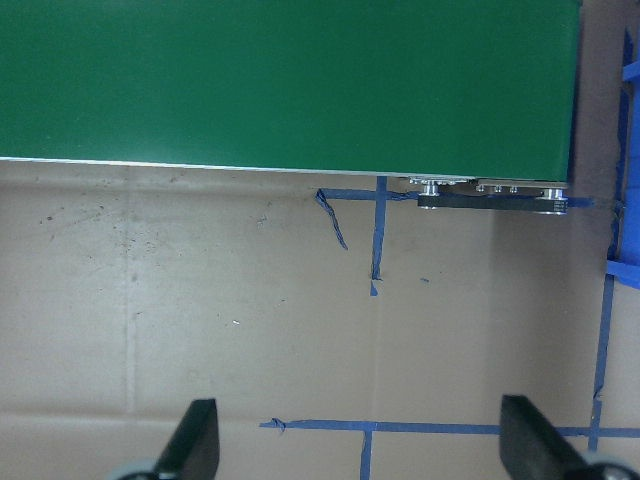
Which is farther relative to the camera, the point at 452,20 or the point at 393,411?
the point at 393,411

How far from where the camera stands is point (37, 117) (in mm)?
386

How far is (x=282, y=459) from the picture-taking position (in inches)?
19.19

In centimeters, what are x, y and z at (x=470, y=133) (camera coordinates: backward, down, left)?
(-39.1, -9.0, -12.5)

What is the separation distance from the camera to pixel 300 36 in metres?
0.383

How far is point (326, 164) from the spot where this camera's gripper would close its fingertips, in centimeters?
26.1

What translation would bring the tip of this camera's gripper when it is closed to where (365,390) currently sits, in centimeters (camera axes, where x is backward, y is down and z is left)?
(-32.2, 9.8, -3.3)

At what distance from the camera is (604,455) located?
19.31 inches

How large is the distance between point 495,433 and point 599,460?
11.7 cm

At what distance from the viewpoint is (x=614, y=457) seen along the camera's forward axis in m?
0.491

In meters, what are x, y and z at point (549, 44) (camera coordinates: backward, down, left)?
(-0.385, -0.163, -0.189)

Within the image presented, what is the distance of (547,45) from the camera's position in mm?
385

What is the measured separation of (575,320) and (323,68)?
0.355m

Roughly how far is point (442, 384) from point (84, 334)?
371mm

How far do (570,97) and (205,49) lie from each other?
1.009 ft

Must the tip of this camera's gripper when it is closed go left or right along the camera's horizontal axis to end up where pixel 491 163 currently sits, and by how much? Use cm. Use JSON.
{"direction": "right", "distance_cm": 13.1}

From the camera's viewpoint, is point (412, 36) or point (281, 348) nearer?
point (412, 36)

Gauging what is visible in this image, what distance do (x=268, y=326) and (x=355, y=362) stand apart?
97 millimetres

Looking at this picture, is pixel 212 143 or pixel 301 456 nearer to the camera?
pixel 212 143

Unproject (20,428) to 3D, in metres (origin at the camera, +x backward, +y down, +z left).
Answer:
(-0.482, 0.197, 0.315)

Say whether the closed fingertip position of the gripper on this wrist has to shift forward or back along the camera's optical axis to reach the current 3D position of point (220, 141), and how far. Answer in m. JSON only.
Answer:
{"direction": "forward", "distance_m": 0.229}

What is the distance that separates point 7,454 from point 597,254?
646 millimetres

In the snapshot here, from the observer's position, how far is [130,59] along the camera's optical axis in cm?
38.4

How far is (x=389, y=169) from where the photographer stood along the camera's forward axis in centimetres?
39.1

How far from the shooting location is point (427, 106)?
38.9cm
